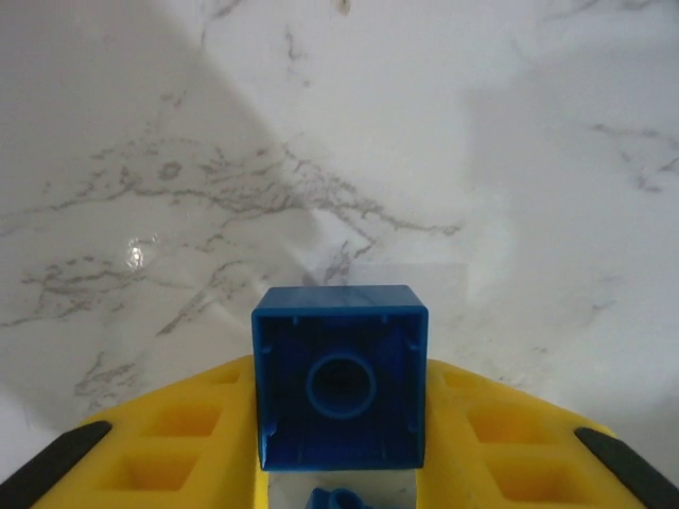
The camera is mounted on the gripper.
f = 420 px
(1) Set the gripper width for the small blue plastic brick located at x=341, y=350: how wide is it? (Unit: centimeters) Answer in JSON.
Solution: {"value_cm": 3.1}
